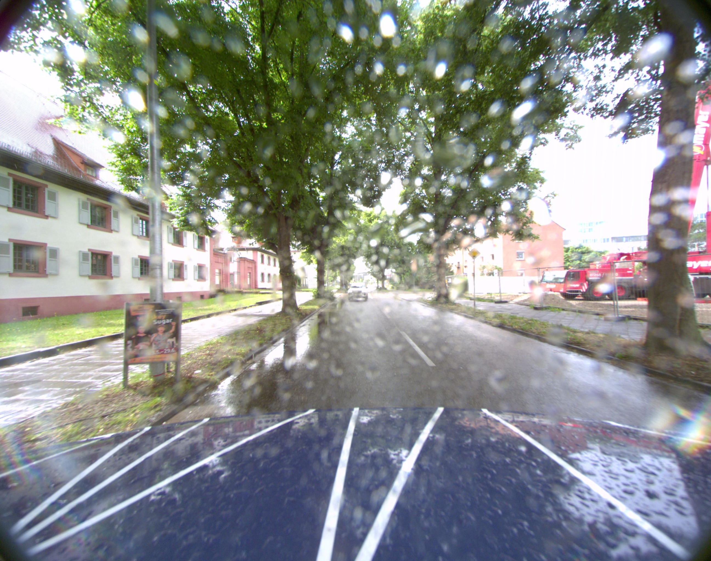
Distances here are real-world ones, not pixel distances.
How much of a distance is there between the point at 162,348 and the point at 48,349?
15.1 ft

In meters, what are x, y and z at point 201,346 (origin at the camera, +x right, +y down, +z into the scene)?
(-4.01, 1.64, 6.43)

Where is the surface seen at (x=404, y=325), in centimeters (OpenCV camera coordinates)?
(183, 160, 955)

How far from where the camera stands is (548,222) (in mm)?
37757

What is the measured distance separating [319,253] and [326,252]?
56 centimetres

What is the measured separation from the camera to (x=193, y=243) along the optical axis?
23327 millimetres

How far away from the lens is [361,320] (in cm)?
1062

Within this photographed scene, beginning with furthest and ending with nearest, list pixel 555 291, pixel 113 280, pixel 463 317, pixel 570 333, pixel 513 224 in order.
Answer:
pixel 555 291
pixel 113 280
pixel 513 224
pixel 463 317
pixel 570 333

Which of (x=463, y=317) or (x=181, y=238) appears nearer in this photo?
(x=463, y=317)

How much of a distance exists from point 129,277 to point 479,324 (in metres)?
21.3

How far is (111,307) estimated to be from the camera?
15.4m

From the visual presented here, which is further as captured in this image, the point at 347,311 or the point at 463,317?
the point at 347,311

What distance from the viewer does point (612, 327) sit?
7996 millimetres

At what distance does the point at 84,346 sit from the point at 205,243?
2212 centimetres

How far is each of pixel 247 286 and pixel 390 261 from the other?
26611 millimetres

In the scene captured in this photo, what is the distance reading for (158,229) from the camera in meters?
19.2

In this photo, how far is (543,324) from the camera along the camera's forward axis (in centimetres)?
899

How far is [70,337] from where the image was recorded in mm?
6707

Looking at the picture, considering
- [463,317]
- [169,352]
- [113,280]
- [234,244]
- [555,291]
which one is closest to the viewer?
[169,352]

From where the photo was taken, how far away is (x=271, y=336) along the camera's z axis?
7.49m

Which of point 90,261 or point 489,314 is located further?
point 90,261

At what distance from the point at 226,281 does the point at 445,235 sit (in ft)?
84.3

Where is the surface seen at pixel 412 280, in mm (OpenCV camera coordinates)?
(10161, -510, 45520)
